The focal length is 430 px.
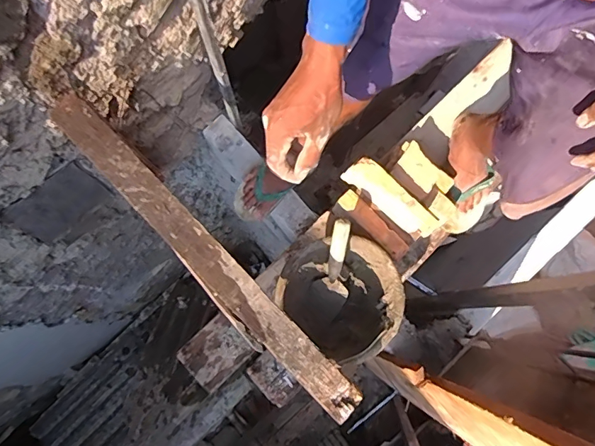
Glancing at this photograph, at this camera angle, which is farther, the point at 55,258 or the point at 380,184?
the point at 55,258

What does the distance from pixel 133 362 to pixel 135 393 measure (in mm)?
151

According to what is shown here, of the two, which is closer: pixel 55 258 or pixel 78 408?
pixel 55 258

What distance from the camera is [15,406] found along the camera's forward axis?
2.04 m

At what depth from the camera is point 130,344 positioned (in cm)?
218.3

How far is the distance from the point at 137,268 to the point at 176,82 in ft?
3.26

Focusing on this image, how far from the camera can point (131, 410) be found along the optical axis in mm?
2121

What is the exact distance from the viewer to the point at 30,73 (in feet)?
2.13

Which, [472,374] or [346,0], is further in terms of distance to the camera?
[472,374]

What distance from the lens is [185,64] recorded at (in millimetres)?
888

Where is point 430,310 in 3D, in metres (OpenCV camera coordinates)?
(0.371, 0.244, 1.200)

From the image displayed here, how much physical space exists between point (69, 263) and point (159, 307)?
1064 mm

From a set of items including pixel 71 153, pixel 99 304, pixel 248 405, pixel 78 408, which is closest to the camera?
pixel 71 153

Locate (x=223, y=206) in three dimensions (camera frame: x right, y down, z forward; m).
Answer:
(-0.315, -0.071, 1.832)

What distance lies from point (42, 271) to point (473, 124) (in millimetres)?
1134

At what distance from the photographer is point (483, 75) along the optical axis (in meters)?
1.11

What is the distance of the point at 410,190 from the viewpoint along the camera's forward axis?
0.93 meters

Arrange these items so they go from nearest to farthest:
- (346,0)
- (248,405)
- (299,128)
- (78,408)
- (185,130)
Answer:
(346,0)
(299,128)
(185,130)
(78,408)
(248,405)

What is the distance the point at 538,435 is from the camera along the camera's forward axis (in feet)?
1.29

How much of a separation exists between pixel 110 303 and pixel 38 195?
1052mm

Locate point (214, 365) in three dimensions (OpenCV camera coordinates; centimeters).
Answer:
(-18.4, 31.9, 96.1)

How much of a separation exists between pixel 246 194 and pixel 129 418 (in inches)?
64.00

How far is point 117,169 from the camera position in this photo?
0.68 meters
